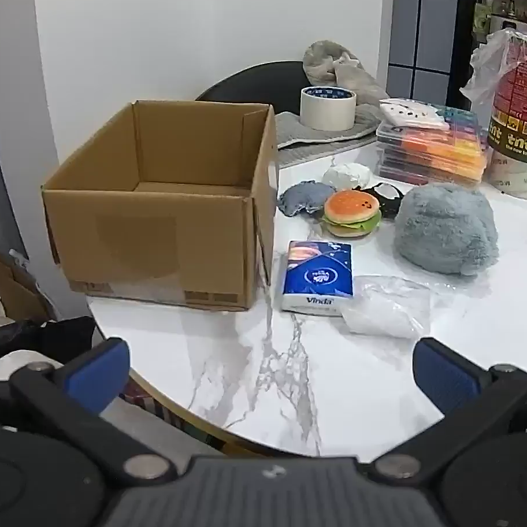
If the camera's near clipping plane were pushed steadily outward, which of the tape roll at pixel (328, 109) or the grey plush toy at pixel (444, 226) would get clipped first?
the grey plush toy
From the camera's own point of view, is the burger plush toward its right or left?
right
In a mirror-image copy of this picture, where would the tape roll be relative to the grey plush toy: right or left?
right
To find the burger plush in a copy of this photo flipped top-to-bottom, should you look on the left or right?
right
If this photo were printed on thin paper and held up to a light, would the tape roll look to the left or right of the grey plush toy when seen from the front?
left
If the tape roll were picked up and set down right beside the grey plush toy, would it have moved mostly toward the camera or away from the camera?
toward the camera
